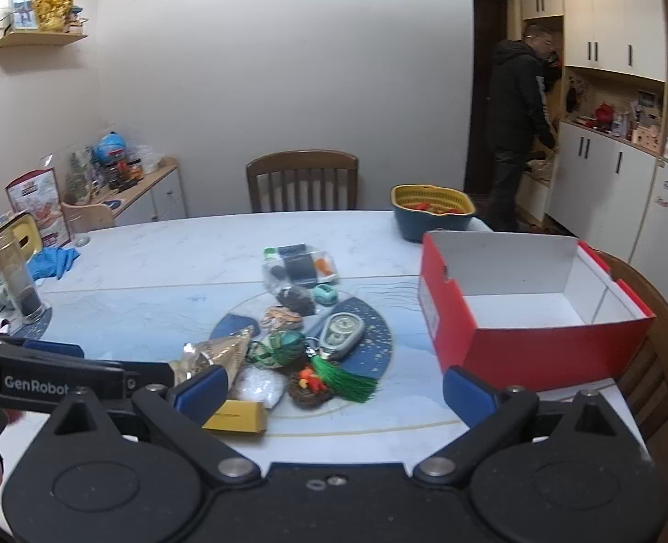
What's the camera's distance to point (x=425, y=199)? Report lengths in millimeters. 760mm
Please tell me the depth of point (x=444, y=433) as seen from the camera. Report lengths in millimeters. 312mm
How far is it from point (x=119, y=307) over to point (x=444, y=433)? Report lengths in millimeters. 535mm
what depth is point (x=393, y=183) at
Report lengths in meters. 1.489m
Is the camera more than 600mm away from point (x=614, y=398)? no
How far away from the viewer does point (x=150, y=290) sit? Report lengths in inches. 21.6in
